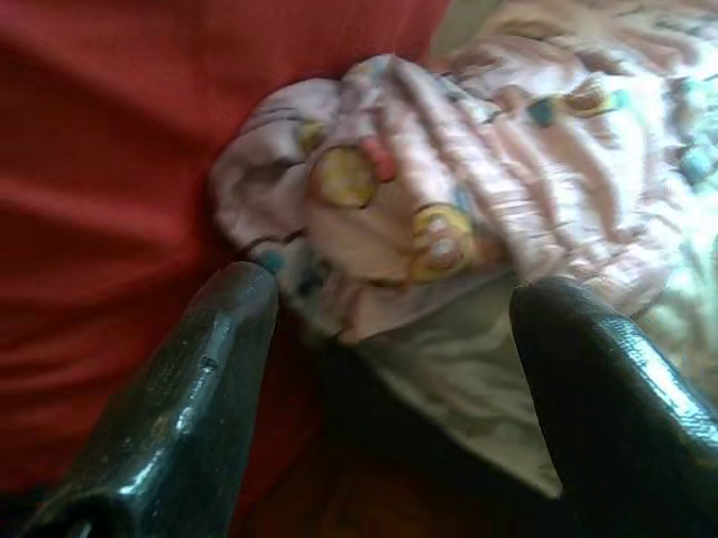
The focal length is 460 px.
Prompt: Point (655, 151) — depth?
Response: 20.0 in

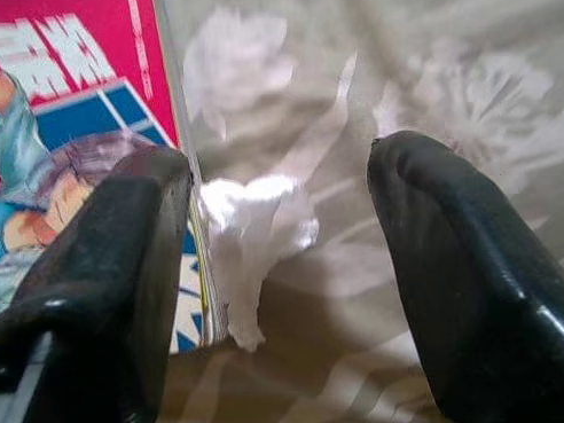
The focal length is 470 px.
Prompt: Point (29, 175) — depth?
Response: 6.3 in

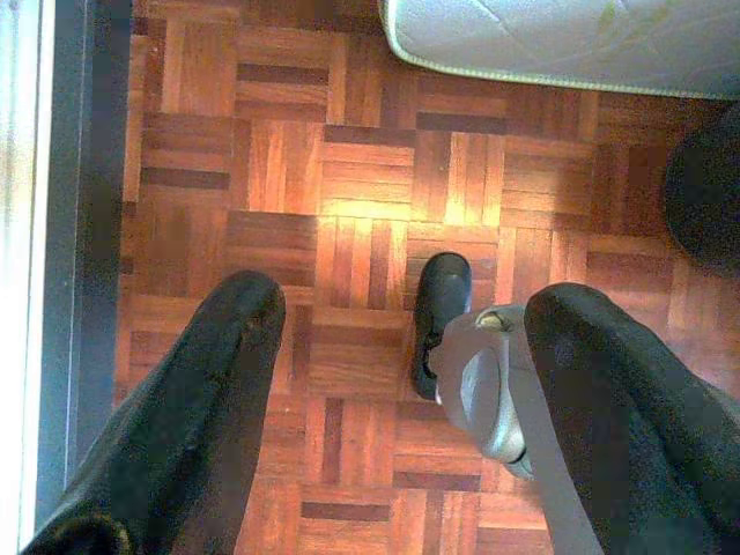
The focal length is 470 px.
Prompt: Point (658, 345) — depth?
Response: 2.9 in

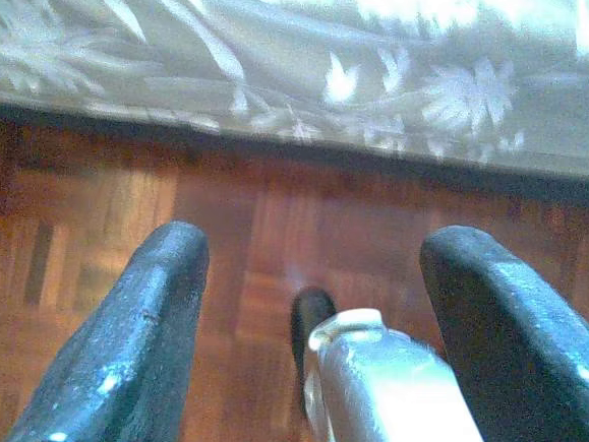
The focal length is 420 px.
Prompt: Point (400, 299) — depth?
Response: 26.0 in

